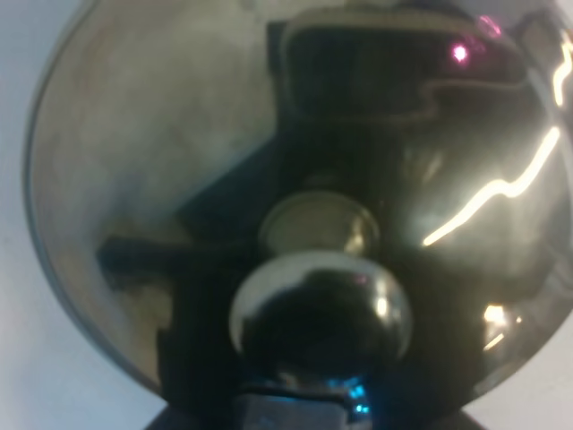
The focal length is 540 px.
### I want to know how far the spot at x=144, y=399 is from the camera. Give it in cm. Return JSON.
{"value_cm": 22.6}

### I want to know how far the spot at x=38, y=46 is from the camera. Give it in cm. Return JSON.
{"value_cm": 17.3}

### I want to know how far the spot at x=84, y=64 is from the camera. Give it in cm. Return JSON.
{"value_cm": 17.4}

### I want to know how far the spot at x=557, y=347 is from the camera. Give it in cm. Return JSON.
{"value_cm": 20.4}

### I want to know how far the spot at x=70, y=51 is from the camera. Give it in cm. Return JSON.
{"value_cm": 17.5}

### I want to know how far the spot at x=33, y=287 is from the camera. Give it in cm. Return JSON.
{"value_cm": 20.5}

